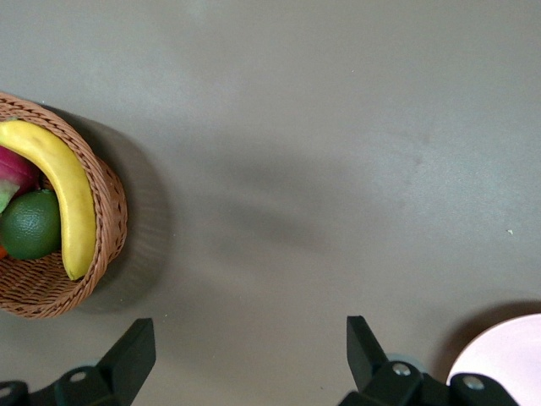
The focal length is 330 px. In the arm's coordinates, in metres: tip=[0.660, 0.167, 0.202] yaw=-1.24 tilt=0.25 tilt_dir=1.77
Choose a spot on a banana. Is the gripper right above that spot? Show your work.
Banana: pixel (35, 143)
Going straight down, the gripper lands at: (306, 243)
Gap right in the picture ≈ -0.278 m
Gap up in the picture ≈ 0.111 m
Picture right, in the arm's axes = (cos(yaw), sin(yaw)) = (cos(-1.24), sin(-1.24)) = (0.325, -0.946)
Picture up, in the arm's axes = (-sin(yaw), cos(yaw)) = (0.946, 0.325)
Move = gap right × picture right + gap up × picture up = -0.278 × (0.325, -0.946) + 0.111 × (0.946, 0.325) = (0.015, 0.299) m
Target = tip + move = (0.660, 0.167) + (0.015, 0.299) = (0.675, 0.466) m
Length of the move = √(0.015² + 0.299²) = 0.299 m
Lined up (within 0.02 m)? 0.299 ≥ 0.02, so no
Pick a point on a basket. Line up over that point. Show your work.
Basket: pixel (36, 288)
Going straight down, the gripper lands at: (306, 243)
Gap right in the picture ≈ -0.331 m
Gap up in the picture ≈ -0.061 m
Picture right, in the arm's axes = (cos(yaw), sin(yaw)) = (cos(-1.24), sin(-1.24)) = (0.325, -0.946)
Picture up, in the arm's axes = (-sin(yaw), cos(yaw)) = (0.946, 0.325)
Move = gap right × picture right + gap up × picture up = -0.331 × (0.325, -0.946) + (-0.061) × (0.946, 0.325) = (-0.165, 0.293) m
Target = tip + move = (0.660, 0.167) + (-0.165, 0.293) = (0.495, 0.460) m
Length of the move = √((-0.165)² + 0.293²) = 0.336 m
Lined up before the move (within 0.02 m)? 0.336 ≥ 0.02, so no
